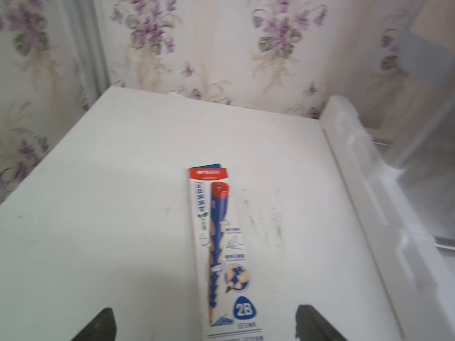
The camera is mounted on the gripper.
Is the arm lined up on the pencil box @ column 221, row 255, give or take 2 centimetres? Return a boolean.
false
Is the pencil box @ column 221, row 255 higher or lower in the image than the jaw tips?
higher
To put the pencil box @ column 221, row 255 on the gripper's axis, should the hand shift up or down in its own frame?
down
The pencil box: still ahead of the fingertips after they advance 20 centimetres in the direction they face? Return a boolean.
false
